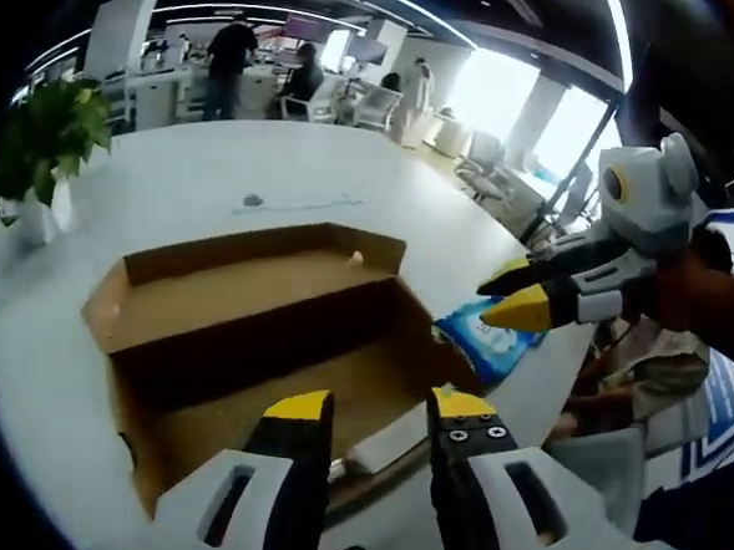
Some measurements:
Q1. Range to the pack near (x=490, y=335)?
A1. 33.1 centimeters

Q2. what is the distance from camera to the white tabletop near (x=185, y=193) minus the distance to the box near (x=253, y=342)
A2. 19.0 centimeters

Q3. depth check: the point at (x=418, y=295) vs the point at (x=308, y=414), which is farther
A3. the point at (x=418, y=295)

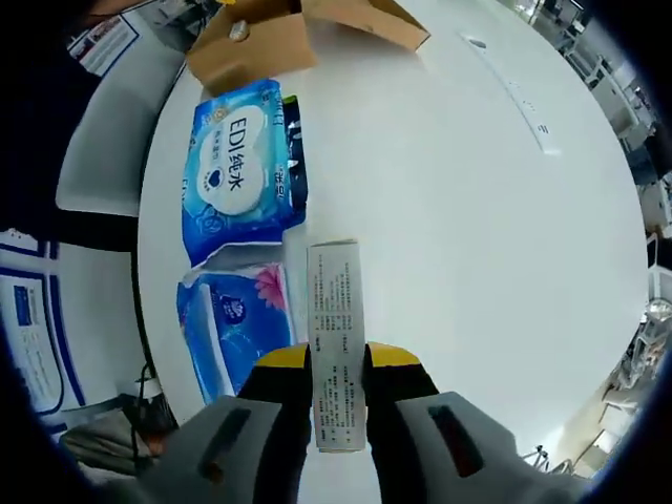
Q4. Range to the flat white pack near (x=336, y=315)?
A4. 10.4 centimeters

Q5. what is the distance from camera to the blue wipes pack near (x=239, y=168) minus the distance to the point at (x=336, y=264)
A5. 5.5 centimeters

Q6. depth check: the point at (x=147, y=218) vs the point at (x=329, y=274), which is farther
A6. the point at (x=147, y=218)

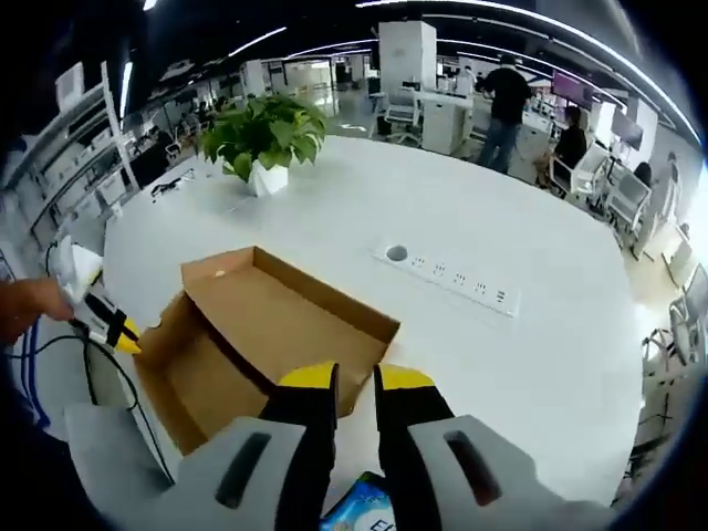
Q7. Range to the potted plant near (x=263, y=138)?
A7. 48.8 centimeters

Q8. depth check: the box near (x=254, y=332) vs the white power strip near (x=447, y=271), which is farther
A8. the white power strip

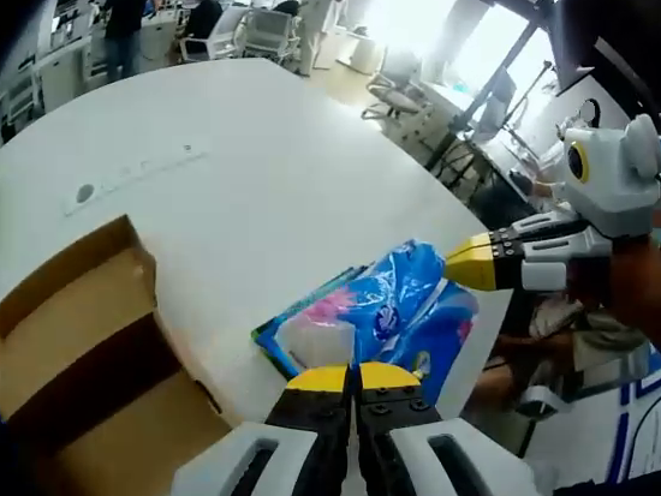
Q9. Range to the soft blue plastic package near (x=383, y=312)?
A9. 11.9 centimeters

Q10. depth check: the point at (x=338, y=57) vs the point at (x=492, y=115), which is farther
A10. the point at (x=338, y=57)

